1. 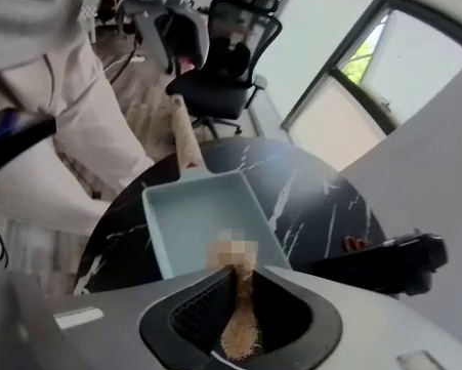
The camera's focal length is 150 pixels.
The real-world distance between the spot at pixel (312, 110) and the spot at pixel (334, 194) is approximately 130.1 cm.
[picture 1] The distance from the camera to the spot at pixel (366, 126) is 86.2 cm.
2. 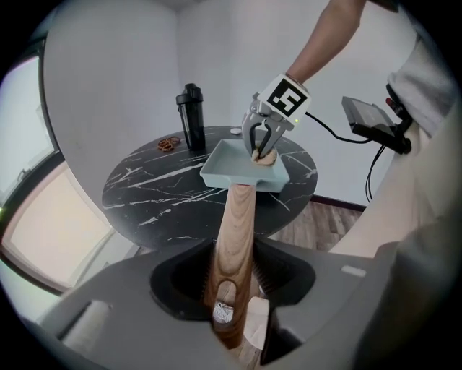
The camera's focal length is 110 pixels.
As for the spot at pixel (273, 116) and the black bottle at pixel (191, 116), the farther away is the black bottle at pixel (191, 116).
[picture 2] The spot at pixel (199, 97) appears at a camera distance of 27.6 cm.
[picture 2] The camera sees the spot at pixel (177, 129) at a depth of 91.3 cm.
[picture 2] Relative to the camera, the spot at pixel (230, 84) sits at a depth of 67.5 cm.
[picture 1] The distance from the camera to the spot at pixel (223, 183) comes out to 27.8 cm.
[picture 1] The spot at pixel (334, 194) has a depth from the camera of 39.2 cm.
